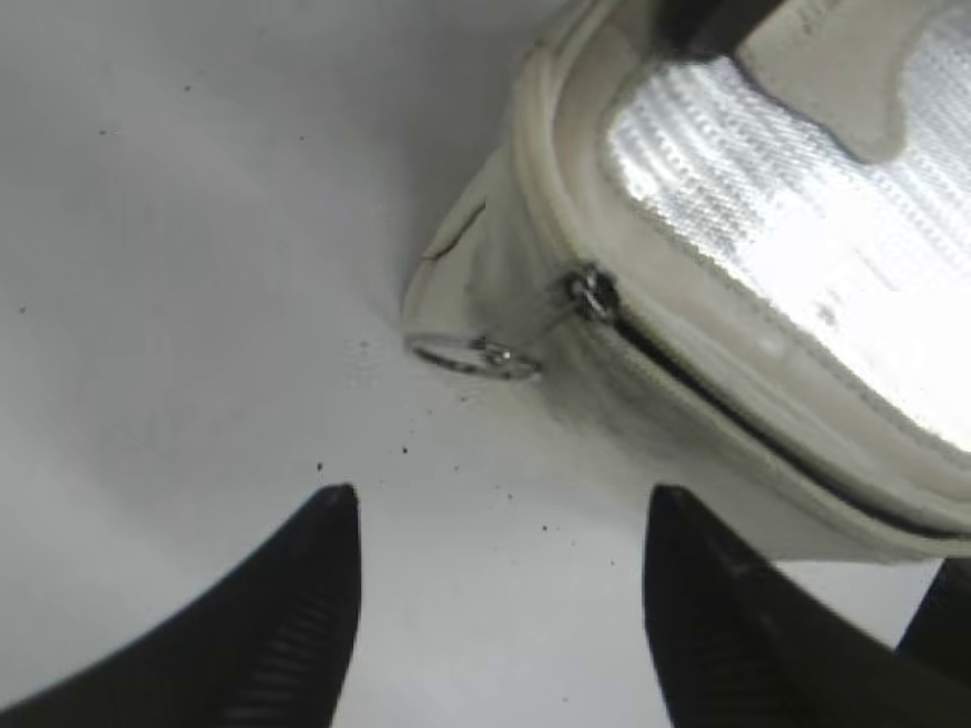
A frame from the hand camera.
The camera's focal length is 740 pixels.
Someone told to hand over the left one of the slider at pixel (590, 293) and the zip track at pixel (759, 433), as seen in this photo, gives the slider at pixel (590, 293). Was that wrong?

No.

In a horizontally flipped copy of this photo, which side would the zip track at pixel (759, 433) be on compared with the slider at pixel (590, 293), right or left?

Left.

Viewed upside down, would the slider at pixel (590, 293) look lower in the photo than the zip track at pixel (759, 433)?

Yes.

